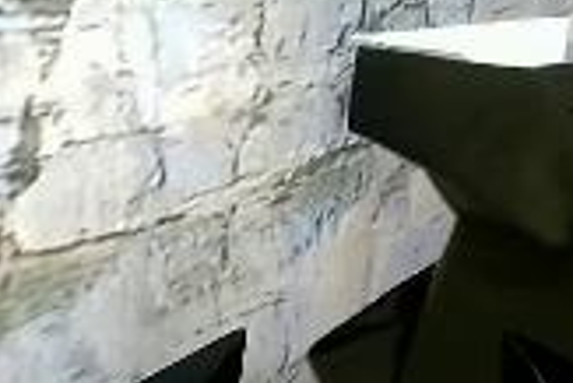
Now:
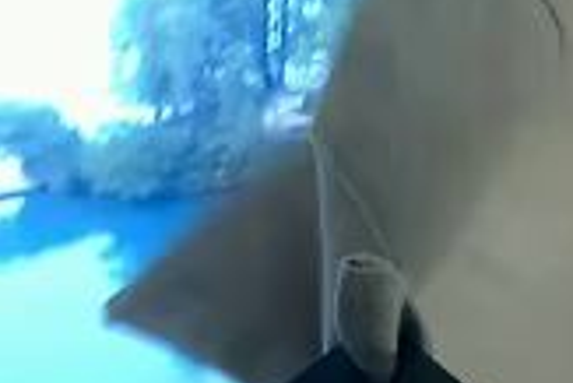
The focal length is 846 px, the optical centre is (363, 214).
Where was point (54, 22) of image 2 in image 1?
out of view
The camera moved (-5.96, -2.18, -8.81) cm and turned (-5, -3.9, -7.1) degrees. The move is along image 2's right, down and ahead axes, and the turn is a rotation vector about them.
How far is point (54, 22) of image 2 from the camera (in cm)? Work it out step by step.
Same point in image 1: out of view, so can't triangulate
Estimated depth ≈ 25.4 cm
